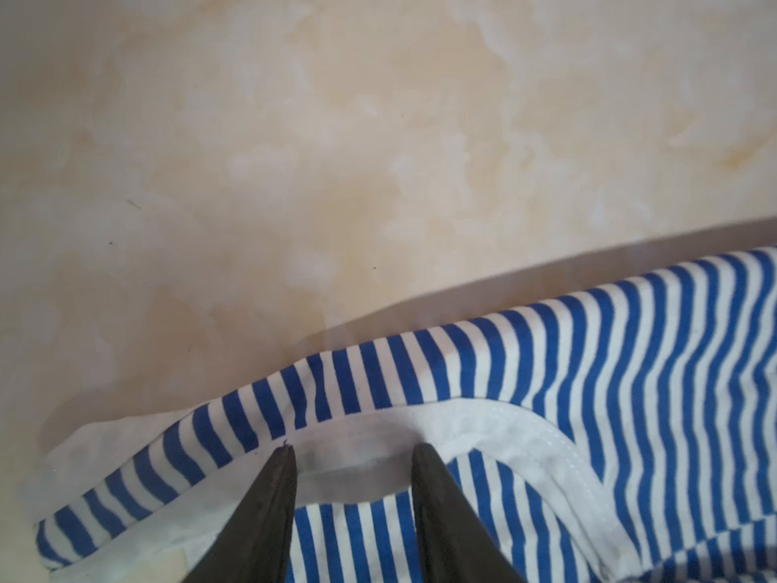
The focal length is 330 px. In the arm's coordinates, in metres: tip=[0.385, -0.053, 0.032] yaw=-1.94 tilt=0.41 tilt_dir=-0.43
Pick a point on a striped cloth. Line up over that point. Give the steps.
Striped cloth: pixel (663, 363)
Going straight down, the gripper lands at: (345, 462)
Gap right in the picture ~ 0.109 m
Gap up in the picture ~ 0.023 m
Picture right, in the arm's axes = (cos(yaw), sin(yaw)) = (cos(-1.94), sin(-1.94)) = (-0.361, -0.933)
Picture up, in the arm's axes = (-sin(yaw), cos(yaw)) = (0.933, -0.361)
Move = gap right * picture right + gap up * picture up = 0.109 * (-0.361, -0.933) + 0.023 * (0.933, -0.361) = (-0.018, -0.110) m
Goal = tip + move = (0.385, -0.053) + (-0.018, -0.110) = (0.367, -0.163) m
Distance to move = sqrt((-0.018)**2 + (-0.110)**2) = 0.111 m
Lined up to begin with (within 0.02 m)? 0.111 >= 0.02, so no
